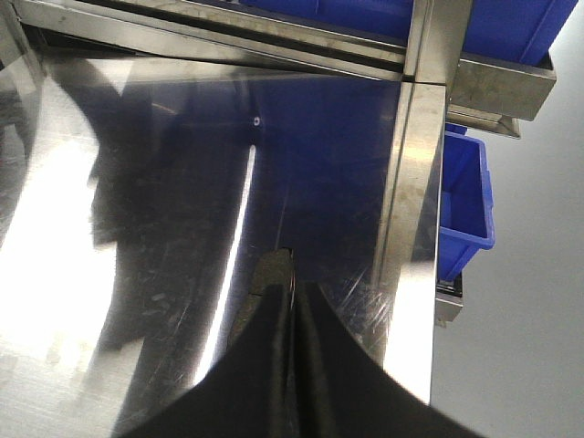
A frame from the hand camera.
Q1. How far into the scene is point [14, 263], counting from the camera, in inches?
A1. around 15.5 in

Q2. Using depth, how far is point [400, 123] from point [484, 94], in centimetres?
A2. around 18.4 cm

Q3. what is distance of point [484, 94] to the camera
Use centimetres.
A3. around 62.6 cm

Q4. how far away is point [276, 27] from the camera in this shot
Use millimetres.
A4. around 632 mm

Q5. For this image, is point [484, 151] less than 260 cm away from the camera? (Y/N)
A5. Y

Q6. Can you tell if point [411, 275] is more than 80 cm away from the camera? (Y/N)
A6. N

